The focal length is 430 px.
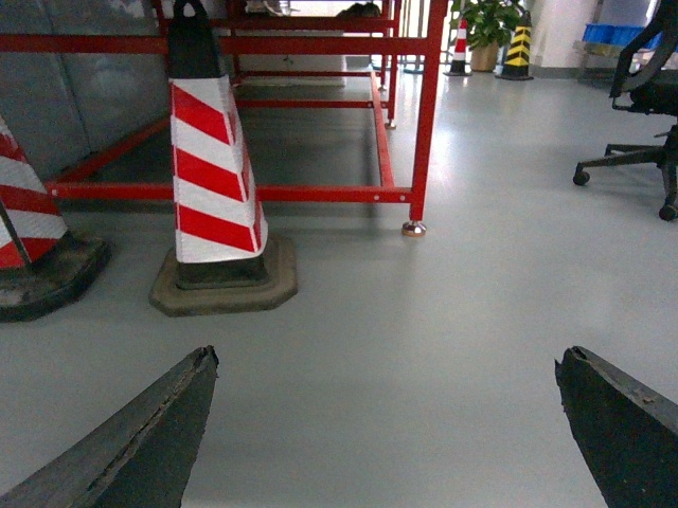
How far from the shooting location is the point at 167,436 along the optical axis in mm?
81

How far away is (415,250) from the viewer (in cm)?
127.9

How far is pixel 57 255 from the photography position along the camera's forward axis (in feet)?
3.59

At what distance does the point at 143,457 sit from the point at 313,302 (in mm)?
983

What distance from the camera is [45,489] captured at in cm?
6.2

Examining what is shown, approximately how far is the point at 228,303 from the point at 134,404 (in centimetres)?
95.9

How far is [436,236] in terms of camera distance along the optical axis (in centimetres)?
135.5

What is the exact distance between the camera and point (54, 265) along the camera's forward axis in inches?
41.91

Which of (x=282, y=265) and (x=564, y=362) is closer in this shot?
(x=564, y=362)

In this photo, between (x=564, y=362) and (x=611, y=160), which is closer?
(x=564, y=362)

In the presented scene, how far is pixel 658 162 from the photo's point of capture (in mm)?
1676

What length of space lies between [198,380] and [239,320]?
3.069 ft

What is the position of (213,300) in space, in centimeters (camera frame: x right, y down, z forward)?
(-31.7, 8.8, 101.2)

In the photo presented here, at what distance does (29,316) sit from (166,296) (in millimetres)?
312

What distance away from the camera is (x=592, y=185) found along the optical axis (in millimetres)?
1757

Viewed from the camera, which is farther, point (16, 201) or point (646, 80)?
point (646, 80)

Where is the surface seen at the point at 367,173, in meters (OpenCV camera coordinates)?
(0.091, -0.397, 1.856)
